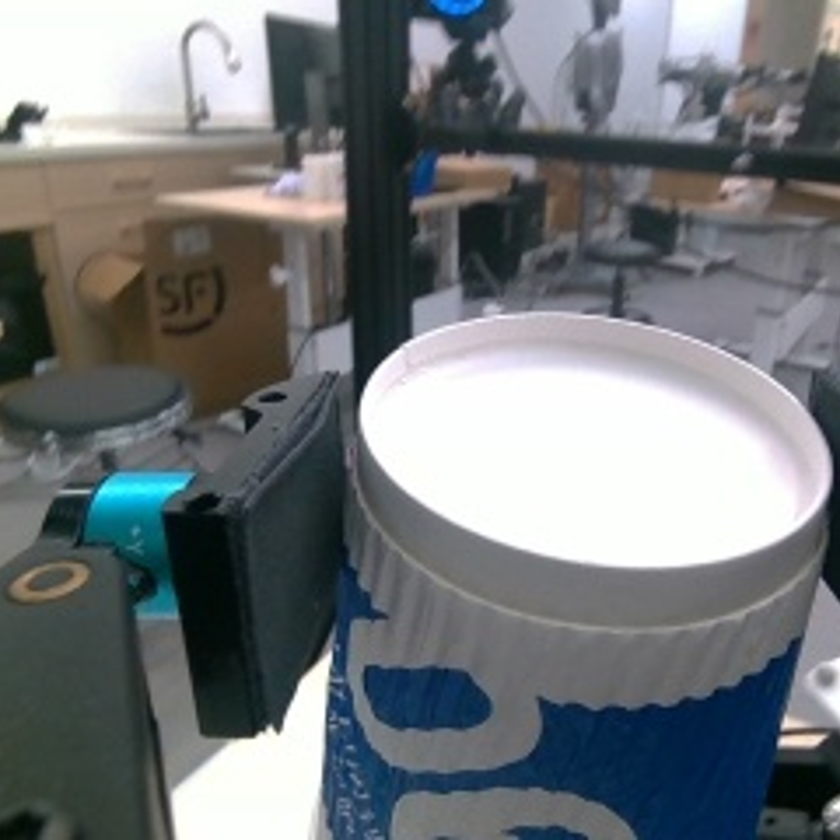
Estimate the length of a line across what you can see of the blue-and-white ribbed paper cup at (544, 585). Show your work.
Physical size ≈ 5.1 cm
Opposite edges: (349, 566), (805, 612)
Size in pixels = √((805 − 349)² + (612 − 566)²) = 458 px
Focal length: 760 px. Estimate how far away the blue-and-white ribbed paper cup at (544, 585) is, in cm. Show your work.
Distance from the camera = focal length × physical size ÷ size in pixels = 760 × 5.1 ÷ 458 = 8.5 cm
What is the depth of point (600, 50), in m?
3.782
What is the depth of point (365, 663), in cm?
8.7
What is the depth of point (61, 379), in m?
1.419
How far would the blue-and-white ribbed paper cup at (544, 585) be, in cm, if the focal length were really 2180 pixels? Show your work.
Distance from the camera = focal length × physical size ÷ size in pixels = 2180 × 5.1 ÷ 458 = 24.3 cm
